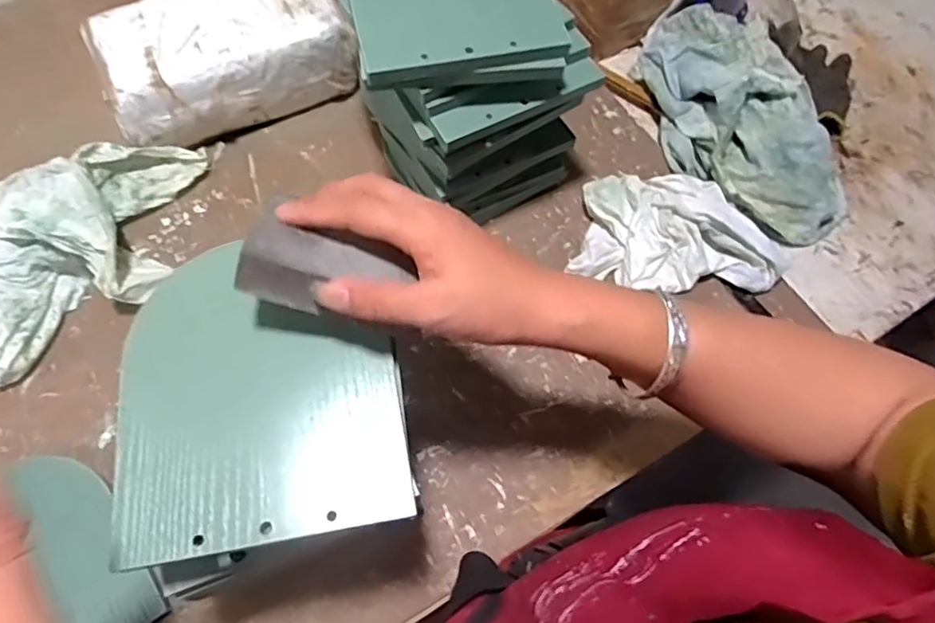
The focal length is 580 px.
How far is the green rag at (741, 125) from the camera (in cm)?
60.8
